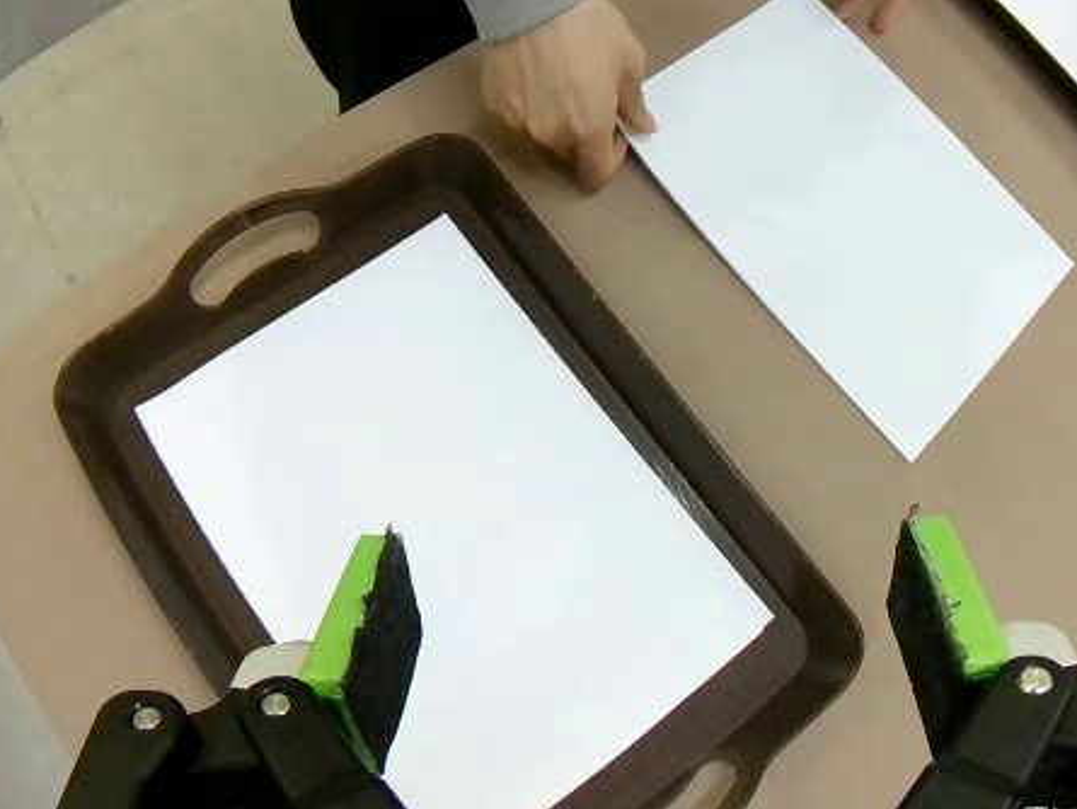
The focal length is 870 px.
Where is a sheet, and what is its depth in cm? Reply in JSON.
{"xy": [903, 267], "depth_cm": 55.8}
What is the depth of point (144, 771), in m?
0.08
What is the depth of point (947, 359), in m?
0.54
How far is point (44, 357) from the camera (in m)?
0.43
